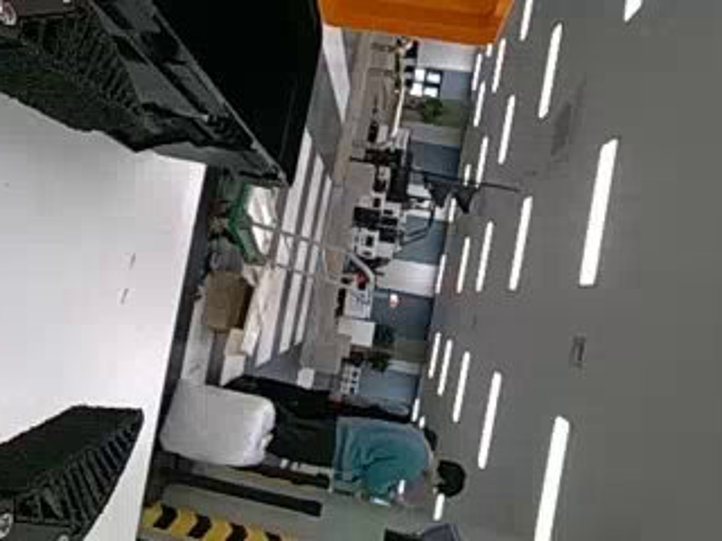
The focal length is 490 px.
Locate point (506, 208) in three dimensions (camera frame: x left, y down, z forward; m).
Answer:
(-2.381, -1.029, 8.267)

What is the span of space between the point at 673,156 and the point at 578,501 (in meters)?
2.59

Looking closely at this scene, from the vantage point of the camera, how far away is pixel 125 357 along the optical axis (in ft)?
1.67

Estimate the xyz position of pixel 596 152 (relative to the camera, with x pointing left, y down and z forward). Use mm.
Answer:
(-2263, -1147, 4874)

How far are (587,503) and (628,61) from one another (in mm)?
3760

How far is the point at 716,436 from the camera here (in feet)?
8.29

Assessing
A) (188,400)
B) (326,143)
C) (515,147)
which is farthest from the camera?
(515,147)

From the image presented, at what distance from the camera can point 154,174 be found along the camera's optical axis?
500mm

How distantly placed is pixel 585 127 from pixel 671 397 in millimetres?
3339

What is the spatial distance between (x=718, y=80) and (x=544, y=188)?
3.23m

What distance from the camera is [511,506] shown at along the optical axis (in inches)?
207.51

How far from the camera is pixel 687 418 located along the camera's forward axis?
2.77 metres

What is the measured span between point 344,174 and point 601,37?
350.9 centimetres

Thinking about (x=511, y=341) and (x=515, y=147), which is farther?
(x=515, y=147)

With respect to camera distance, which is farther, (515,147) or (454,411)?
(454,411)

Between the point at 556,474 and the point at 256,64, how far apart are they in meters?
4.56

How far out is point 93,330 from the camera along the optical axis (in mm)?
439

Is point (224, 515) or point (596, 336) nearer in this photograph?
point (224, 515)

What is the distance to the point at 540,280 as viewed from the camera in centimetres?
584.1

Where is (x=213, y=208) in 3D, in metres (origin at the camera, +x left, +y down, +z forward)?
(0.816, -0.342, 2.638)

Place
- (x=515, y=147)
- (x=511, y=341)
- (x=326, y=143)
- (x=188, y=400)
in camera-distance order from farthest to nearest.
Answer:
(x=515, y=147)
(x=511, y=341)
(x=326, y=143)
(x=188, y=400)

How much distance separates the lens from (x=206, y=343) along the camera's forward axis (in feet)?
9.58

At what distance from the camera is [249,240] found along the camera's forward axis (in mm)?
2753
